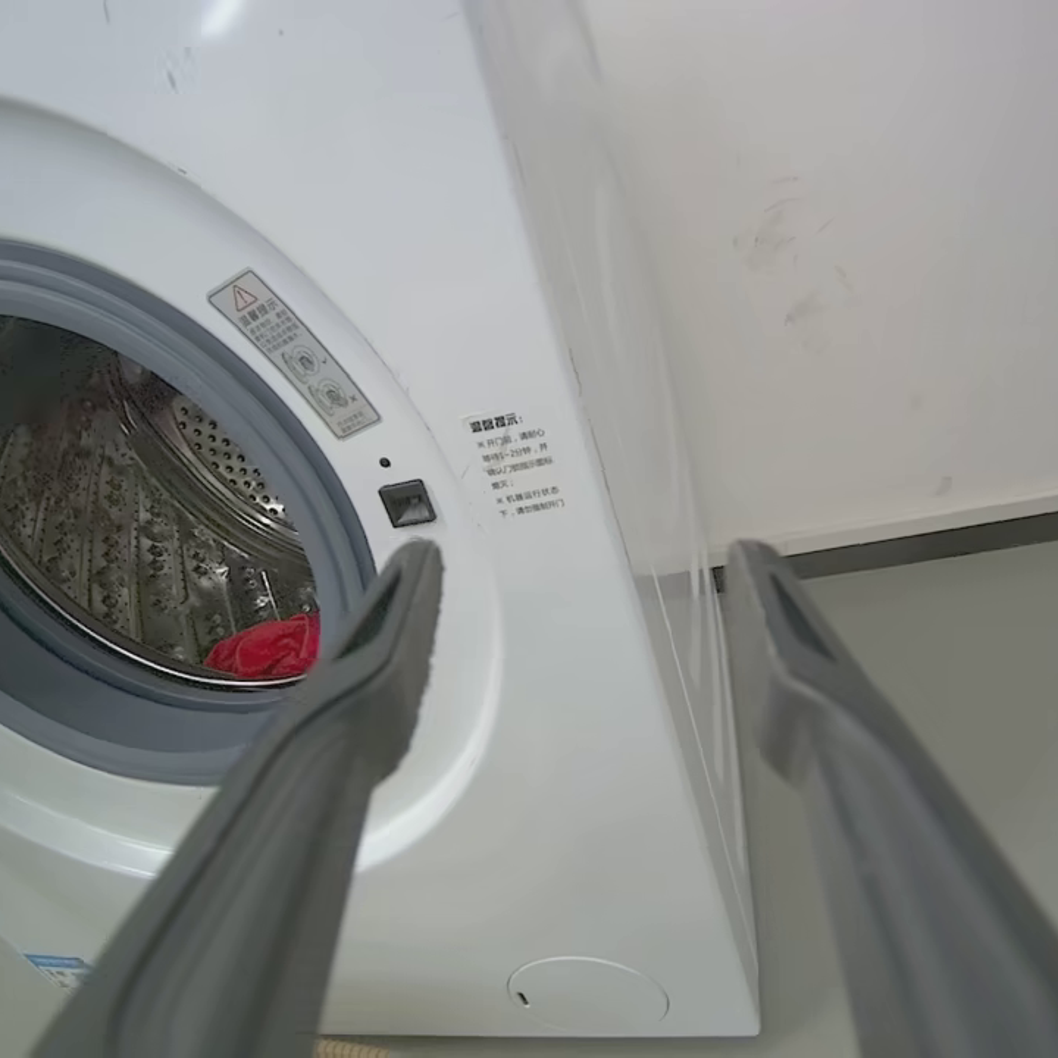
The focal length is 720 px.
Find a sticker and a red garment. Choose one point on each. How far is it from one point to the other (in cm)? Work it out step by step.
Sticker: at (247, 303), depth ≈ 31.4 cm
Red garment: at (266, 651), depth ≈ 59.1 cm
Gap in the image plane ≈ 23.0 cm
Depth gap = 59.1 - 31.4 = 27.7 cm
Total distance = sqrt(gap in the image plane^2 + depth gap^2) = sqrt(23.0^2 + 27.7^2) = 36.0 cm
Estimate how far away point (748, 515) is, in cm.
101.4
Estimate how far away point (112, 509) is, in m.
0.754
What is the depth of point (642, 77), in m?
0.775
